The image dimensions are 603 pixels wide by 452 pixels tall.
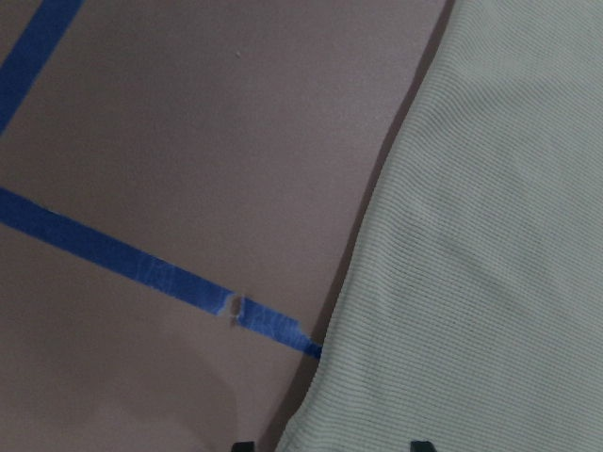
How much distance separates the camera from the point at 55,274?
5.55 inches

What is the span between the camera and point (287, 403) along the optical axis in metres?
0.17

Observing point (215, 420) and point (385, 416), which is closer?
point (215, 420)

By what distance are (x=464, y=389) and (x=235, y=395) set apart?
0.330 ft

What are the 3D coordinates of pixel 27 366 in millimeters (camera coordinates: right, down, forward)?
(-87, 44, 138)

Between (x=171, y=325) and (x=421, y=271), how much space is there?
103mm

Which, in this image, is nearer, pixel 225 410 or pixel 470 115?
pixel 225 410

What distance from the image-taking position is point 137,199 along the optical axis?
14.9 centimetres

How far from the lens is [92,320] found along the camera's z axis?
14.4 centimetres

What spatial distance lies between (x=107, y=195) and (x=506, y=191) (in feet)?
0.55

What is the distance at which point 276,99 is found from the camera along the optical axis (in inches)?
6.50

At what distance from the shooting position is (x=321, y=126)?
17.1cm

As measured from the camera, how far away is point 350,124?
175 mm

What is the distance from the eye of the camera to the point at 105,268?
145 mm

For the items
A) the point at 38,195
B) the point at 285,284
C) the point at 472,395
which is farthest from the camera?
the point at 472,395

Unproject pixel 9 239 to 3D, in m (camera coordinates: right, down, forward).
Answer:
(-0.092, 0.003, 0.137)

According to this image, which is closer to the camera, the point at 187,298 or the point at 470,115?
the point at 187,298

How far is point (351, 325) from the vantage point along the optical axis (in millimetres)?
172

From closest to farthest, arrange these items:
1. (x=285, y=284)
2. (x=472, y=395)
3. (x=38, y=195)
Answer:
(x=38, y=195) < (x=285, y=284) < (x=472, y=395)

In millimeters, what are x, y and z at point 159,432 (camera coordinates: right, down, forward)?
(-49, 70, 150)

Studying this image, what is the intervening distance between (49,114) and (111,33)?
34 millimetres

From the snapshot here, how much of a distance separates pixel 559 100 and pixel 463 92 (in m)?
0.06

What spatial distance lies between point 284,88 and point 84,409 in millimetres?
131
